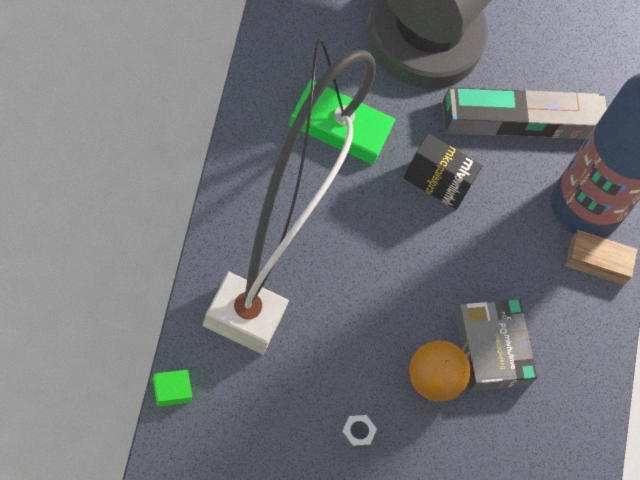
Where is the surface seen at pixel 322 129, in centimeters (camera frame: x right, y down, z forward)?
(0.3, -12.5, 179.7)

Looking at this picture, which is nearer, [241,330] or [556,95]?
[241,330]

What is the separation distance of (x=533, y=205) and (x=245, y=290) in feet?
1.233

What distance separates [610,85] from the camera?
1916 mm

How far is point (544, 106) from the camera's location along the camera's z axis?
184.6 centimetres

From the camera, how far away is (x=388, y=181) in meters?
1.812

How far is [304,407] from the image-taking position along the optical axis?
66.32 inches

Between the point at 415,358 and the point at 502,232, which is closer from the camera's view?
the point at 415,358

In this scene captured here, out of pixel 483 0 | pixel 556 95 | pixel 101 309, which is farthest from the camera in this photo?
pixel 101 309

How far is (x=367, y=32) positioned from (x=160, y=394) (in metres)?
0.517

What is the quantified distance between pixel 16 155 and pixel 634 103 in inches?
51.32

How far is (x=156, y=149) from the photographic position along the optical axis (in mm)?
2670

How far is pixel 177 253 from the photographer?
2.599 m

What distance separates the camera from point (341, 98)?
5.958ft

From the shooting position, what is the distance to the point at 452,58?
1.853 metres

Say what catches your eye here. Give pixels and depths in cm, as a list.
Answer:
- box [521,112]: 183.7 cm

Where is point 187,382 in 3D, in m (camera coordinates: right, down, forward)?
(-0.138, 0.149, 1.656)

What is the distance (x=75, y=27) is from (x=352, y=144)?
1.081 metres
